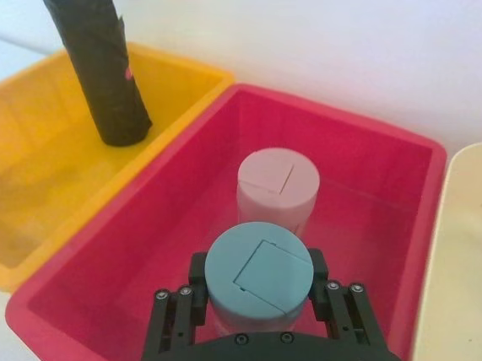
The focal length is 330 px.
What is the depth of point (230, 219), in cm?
27.9
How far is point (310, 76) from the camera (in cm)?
30.7
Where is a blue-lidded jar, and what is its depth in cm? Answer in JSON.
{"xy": [259, 278], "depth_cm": 14.7}
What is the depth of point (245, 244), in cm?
15.6
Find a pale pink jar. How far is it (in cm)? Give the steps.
Location: (277, 190)
Edges: (237, 178), (316, 197)
Size in pixels = √((316 − 237)² + (197 − 178)²) = 81 px
True size ≈ 4.8 cm
Distance = focal length × true size ÷ size in pixels = 330 × 4.8 ÷ 81 = 19.6 cm
